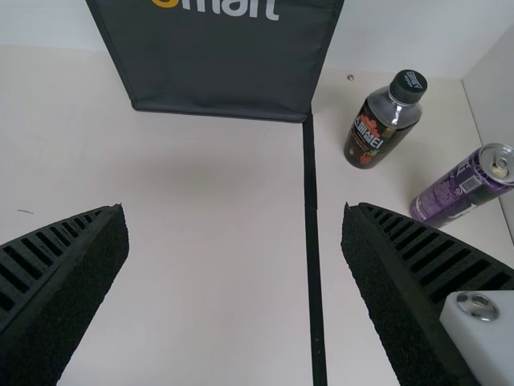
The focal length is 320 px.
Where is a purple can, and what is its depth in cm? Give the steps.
Pixel: (462, 190)
Edge pixels: (454, 167), (475, 206)
Apparent span = √((475 − 454)² + (206 − 167)²) = 44 px
Actual span ≈ 5.4 cm
Depth = focal length × actual span ÷ apparent span = 320 × 5.4 ÷ 44 = 39.3 cm
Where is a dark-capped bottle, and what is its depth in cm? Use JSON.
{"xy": [377, 133], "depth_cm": 42.7}
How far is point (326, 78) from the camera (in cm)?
59.4
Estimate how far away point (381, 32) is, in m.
0.537
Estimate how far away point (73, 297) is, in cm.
7.8
